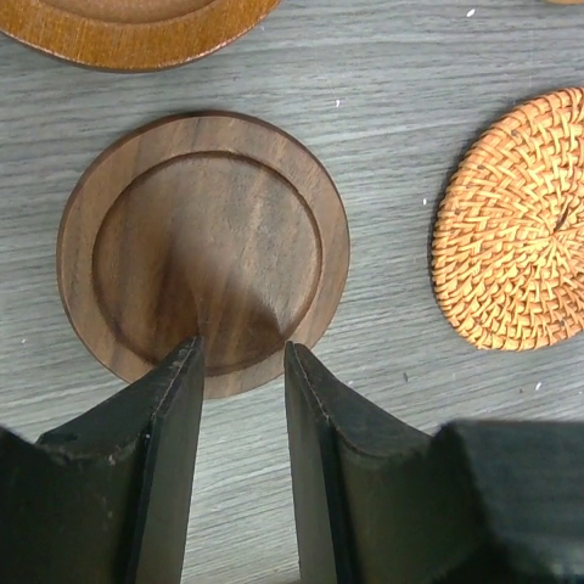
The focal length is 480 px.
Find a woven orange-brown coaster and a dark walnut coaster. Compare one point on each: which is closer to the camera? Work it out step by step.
Woven orange-brown coaster: at (535, 240), depth ≈ 17.2 cm
Dark walnut coaster: at (206, 225), depth ≈ 13.9 cm
Compare the depths: 13.9 < 17.2
Answer: dark walnut coaster
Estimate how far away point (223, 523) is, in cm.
18.7
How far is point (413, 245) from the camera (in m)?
0.167
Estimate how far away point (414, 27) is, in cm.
14.1
